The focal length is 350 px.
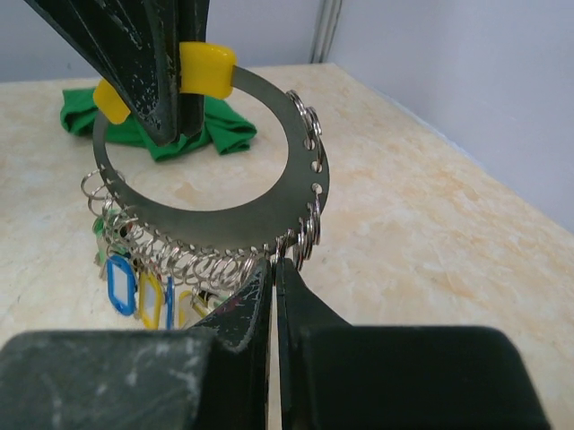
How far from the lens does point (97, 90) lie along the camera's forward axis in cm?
15.1

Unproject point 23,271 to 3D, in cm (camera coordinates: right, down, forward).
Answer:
(-23.2, 4.8, 30.6)

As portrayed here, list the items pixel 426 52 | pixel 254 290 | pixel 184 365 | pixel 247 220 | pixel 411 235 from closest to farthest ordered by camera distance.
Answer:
pixel 184 365 < pixel 254 290 < pixel 247 220 < pixel 411 235 < pixel 426 52

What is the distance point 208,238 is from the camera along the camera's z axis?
0.17 meters

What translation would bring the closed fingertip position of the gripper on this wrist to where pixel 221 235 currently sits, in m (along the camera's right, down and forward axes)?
(-0.027, -0.012, 0.019)

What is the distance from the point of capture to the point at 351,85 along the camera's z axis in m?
0.73

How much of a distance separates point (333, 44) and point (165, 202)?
0.62 meters

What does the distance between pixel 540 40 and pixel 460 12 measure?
0.446 ft

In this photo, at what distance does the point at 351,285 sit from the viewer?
356 mm

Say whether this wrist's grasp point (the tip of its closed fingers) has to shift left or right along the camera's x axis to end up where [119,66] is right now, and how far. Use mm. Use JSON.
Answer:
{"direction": "left", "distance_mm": 57}

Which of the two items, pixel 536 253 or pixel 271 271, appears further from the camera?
pixel 536 253

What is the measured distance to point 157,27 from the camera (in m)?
0.11

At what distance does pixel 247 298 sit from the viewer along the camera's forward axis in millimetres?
97

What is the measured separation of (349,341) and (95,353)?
0.02 m

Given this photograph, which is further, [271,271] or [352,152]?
[352,152]

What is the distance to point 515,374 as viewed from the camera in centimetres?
3.2

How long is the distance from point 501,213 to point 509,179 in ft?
0.30

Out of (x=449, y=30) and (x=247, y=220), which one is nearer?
(x=247, y=220)

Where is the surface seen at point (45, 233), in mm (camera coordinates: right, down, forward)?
(-235, 15, 338)

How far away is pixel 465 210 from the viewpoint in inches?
19.05

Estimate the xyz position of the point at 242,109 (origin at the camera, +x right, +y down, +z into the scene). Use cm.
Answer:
(-7.3, -17.9, 58.0)

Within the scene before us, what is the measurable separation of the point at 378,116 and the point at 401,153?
0.12 m

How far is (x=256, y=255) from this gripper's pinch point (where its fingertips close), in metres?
0.01

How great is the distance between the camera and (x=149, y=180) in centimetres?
41.8

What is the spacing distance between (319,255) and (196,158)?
21.3 centimetres

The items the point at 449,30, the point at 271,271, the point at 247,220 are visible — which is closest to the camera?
the point at 271,271

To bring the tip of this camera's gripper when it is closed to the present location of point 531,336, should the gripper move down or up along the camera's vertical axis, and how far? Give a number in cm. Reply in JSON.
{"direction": "down", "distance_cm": 9.9}
